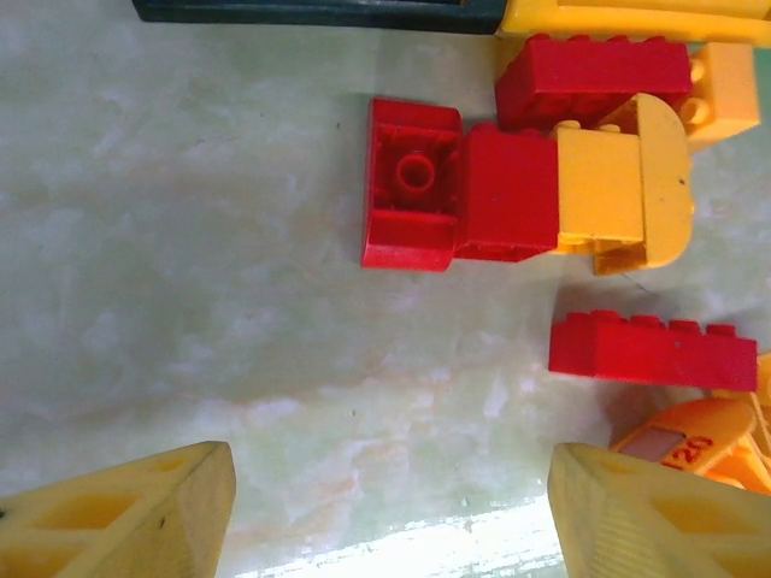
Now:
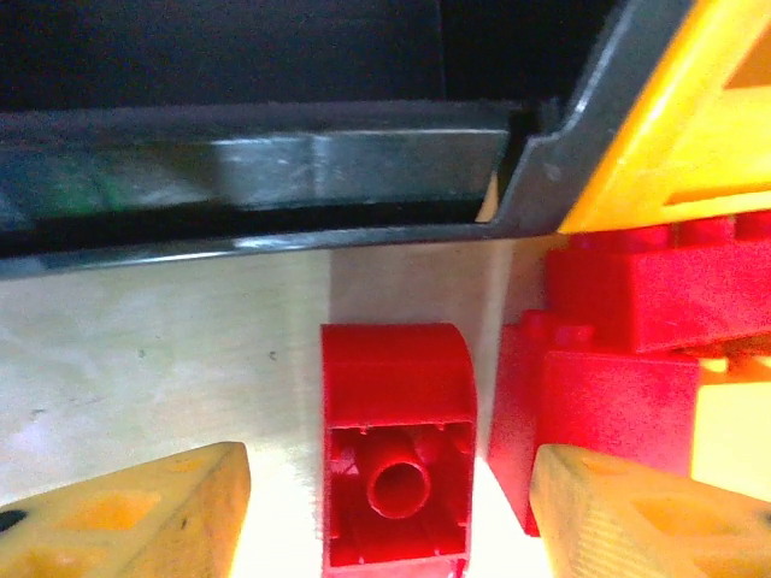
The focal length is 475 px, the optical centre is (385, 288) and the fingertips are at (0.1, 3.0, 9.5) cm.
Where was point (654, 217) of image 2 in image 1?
[551, 18]
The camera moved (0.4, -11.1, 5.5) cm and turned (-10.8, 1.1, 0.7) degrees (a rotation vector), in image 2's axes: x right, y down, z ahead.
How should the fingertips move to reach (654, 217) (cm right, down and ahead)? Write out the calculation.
In image 1: (551, 18)
Lens distortion: small
With the camera's turn undone = (551, 18) rotated by (10.8, -1.1, -0.7) degrees = (559, -116)
Parallax in y = -116 - 217 = -333 px
Pixels from centre = -116 - 288 = -404 px
Depth = (focal length × move down - pixels from centre × move ahead) / parallax = (475 × (-11.1) - (-404) × 5.5) / (-333) = (-5272.5 - (-2222)) / (-333) = -3050.5 / (-333) = 9.2 cm
Right of the camera = (x - centre x) × depth / focal length = (654 - 385) × 9.2 / 475 = 5.2 cm
Down from the camera = (y - centre y) × depth / focal length = (217 - 288) × 9.2 / 475 = -1.4 cm
From the fingertips = (right, down, depth) - fingertips = (5.2, -1.4, 9.2) - (0.1, 3.0, 9.5) = (5.1, -4.4, -0.3) cm
Is that point where the fingertips would close? no
